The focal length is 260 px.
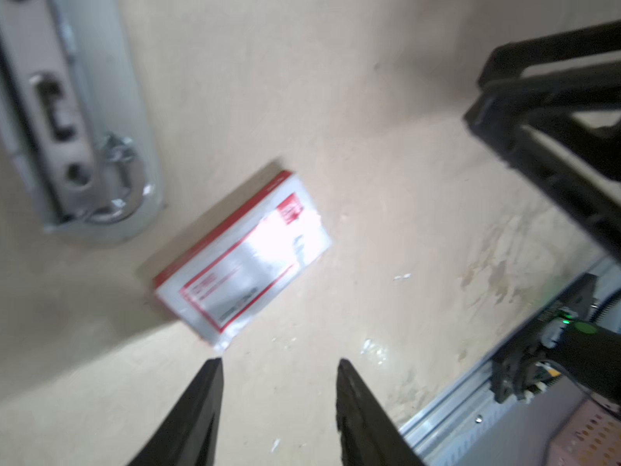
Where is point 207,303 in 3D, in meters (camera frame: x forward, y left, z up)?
(0.102, 0.042, -0.027)

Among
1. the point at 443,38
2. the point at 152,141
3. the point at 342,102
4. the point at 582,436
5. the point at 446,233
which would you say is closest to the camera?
the point at 152,141

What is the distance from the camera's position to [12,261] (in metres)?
0.07

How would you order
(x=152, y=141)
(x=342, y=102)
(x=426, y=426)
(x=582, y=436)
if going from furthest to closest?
(x=582, y=436) > (x=426, y=426) > (x=342, y=102) > (x=152, y=141)

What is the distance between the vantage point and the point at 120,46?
7.3cm

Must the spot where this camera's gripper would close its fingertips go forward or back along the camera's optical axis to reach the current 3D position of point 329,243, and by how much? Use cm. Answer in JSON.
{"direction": "forward", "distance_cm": 3.1}

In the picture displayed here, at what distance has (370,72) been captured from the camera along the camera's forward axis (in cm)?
12.5

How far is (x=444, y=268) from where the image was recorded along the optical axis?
20.7 centimetres

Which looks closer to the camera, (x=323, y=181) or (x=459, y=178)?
(x=323, y=181)

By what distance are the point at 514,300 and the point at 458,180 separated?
0.17 m

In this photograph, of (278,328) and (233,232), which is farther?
(278,328)

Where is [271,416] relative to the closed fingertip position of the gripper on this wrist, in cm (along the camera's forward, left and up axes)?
(6.0, 1.0, -5.3)

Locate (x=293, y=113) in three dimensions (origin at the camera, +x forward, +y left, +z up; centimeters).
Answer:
(11.0, 0.8, 4.8)

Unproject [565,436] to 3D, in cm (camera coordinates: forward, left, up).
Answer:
(53.0, -43.9, -33.0)

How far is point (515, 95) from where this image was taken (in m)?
0.09

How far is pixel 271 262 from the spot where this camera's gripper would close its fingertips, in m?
0.04

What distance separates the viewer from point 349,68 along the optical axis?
4.68 inches

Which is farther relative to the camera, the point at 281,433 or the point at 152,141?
the point at 281,433

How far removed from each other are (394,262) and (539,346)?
0.881 ft

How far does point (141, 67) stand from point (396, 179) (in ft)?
0.43

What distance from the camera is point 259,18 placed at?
0.09m

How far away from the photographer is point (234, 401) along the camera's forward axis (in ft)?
0.45

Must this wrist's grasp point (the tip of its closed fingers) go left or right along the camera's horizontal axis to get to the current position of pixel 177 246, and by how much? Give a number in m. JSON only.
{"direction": "left", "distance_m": 0.041}

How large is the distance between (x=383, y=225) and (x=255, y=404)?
0.392 feet

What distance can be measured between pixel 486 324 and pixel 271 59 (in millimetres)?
286

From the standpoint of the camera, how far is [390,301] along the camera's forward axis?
7.22 inches

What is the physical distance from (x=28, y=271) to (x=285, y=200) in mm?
92
